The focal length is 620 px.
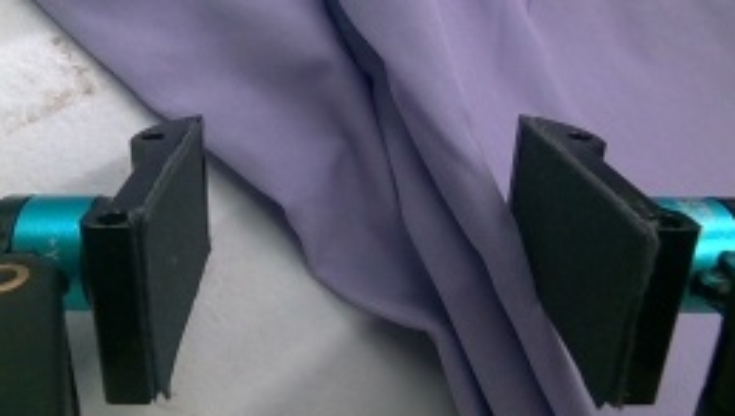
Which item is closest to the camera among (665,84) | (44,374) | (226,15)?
(44,374)

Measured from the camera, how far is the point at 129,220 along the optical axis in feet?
0.214

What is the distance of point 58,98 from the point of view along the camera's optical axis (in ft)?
0.345

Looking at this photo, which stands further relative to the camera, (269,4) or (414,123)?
(269,4)

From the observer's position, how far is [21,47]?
0.106 m

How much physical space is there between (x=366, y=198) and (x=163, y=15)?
0.053 meters

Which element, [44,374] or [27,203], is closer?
[44,374]

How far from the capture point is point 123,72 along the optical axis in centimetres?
11.1

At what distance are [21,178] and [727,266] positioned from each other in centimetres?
10.1

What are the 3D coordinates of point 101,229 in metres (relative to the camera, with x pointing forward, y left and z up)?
(0.065, 0.029, -0.002)

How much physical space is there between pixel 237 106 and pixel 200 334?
42 mm

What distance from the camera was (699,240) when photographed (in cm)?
7.7

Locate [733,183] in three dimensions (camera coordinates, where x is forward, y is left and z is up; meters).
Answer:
(0.172, -0.096, 0.007)

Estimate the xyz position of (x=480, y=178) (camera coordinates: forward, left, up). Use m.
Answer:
(0.095, -0.017, 0.005)

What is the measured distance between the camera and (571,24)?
0.540 feet

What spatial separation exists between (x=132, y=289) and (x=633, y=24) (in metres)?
0.158

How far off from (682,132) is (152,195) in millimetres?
148

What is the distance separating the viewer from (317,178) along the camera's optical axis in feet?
0.381

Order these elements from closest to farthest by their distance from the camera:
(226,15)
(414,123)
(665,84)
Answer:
(414,123), (226,15), (665,84)

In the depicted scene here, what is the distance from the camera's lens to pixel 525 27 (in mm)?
146

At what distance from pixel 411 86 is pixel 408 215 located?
0.078ft

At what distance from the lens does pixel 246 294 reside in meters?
0.106
